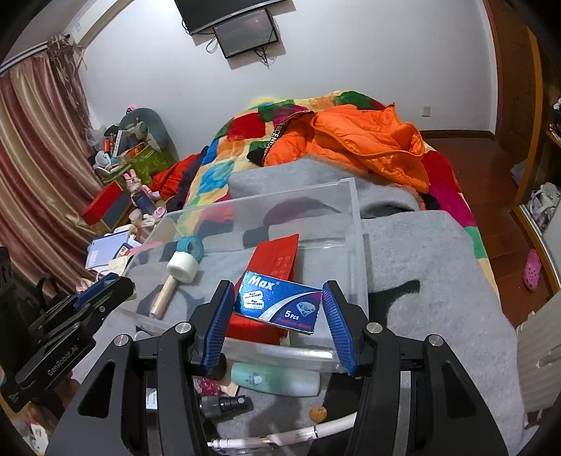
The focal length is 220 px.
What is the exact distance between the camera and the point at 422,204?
0.331 meters

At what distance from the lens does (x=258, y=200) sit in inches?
9.16

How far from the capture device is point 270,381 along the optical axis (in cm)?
13.7

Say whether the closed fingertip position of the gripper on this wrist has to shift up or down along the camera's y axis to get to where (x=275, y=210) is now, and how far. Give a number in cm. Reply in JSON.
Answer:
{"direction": "up", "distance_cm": 6.1}

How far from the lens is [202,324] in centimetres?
7.9

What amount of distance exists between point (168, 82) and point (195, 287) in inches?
71.05

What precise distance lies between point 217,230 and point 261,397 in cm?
20.7

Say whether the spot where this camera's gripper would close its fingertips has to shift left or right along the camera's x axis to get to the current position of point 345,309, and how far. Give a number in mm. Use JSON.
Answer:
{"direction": "right", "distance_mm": 29}

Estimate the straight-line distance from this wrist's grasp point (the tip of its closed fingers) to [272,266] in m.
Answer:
0.082

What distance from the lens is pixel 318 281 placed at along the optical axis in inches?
8.41

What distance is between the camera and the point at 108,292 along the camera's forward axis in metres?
0.131

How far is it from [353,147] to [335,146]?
4.3 cm

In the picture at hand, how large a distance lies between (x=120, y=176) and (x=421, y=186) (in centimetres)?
189.9

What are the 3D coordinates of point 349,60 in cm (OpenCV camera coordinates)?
(51.6, -122.1, 111.0)

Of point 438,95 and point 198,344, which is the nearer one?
point 198,344

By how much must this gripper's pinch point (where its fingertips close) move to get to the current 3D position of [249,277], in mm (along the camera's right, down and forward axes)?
(-17, -10, -5)

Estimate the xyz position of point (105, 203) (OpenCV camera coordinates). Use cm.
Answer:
(-96.5, -16.6, 93.7)

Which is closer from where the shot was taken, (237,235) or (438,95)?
(237,235)

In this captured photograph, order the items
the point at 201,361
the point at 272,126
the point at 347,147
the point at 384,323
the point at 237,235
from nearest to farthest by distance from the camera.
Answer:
the point at 201,361, the point at 384,323, the point at 237,235, the point at 347,147, the point at 272,126

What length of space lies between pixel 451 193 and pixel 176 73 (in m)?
1.875

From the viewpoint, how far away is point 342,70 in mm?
1181

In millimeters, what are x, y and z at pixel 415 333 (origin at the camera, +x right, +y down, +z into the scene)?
(114, 83, 137)

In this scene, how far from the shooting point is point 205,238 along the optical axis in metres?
0.294

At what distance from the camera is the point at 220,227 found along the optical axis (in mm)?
273

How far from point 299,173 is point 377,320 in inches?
11.42

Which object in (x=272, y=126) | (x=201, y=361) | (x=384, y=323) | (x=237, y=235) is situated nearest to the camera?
(x=201, y=361)

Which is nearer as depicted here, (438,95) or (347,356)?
(347,356)
